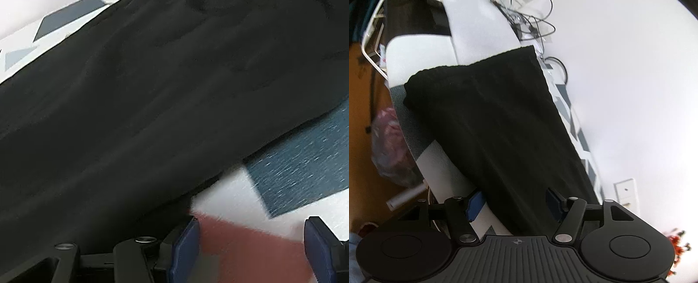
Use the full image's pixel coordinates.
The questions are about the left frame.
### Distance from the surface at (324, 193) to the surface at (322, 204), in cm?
0.6cm.

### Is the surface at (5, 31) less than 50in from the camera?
Yep.

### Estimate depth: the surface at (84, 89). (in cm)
22.1cm.

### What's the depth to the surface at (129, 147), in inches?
7.3in.

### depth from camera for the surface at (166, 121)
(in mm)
195mm.

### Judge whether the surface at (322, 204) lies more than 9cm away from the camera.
Yep.

